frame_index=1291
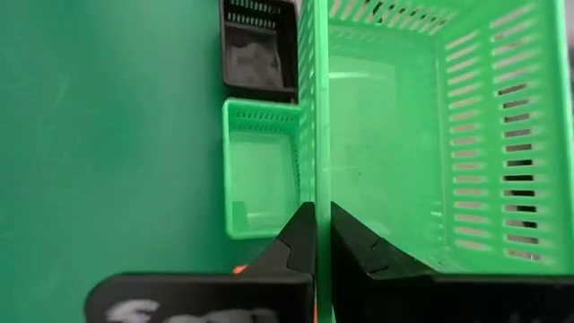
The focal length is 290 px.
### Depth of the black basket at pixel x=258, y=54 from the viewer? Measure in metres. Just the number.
0.437

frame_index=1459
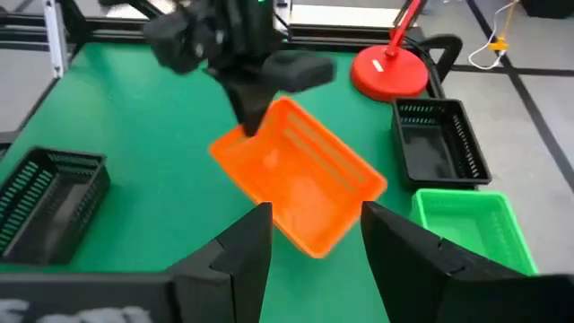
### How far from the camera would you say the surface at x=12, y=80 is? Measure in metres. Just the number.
0.576

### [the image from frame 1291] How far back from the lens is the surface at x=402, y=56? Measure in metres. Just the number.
0.192

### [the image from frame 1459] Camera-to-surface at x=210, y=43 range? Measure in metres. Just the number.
0.227

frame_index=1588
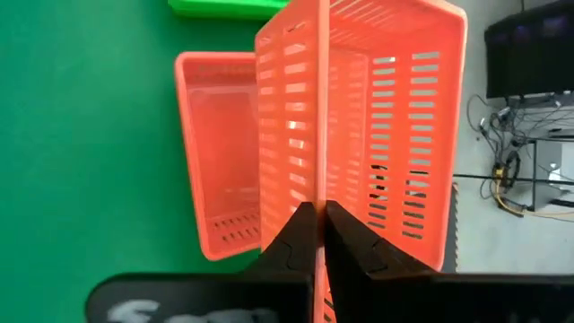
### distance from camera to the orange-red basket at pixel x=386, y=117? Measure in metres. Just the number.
0.184

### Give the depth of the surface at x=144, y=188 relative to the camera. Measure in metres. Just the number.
0.247

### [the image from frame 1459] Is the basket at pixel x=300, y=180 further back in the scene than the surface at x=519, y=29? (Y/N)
N

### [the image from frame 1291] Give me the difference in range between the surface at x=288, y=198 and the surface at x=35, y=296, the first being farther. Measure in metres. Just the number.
0.115

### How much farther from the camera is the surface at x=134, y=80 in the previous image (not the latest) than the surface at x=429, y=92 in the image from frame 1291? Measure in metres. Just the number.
0.375

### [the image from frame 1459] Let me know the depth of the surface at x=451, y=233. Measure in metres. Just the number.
0.395

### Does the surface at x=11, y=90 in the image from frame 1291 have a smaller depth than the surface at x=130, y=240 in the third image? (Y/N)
N

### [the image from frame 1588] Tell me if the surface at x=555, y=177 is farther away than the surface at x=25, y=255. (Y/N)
Y

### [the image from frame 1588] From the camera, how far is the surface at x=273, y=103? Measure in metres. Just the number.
0.133

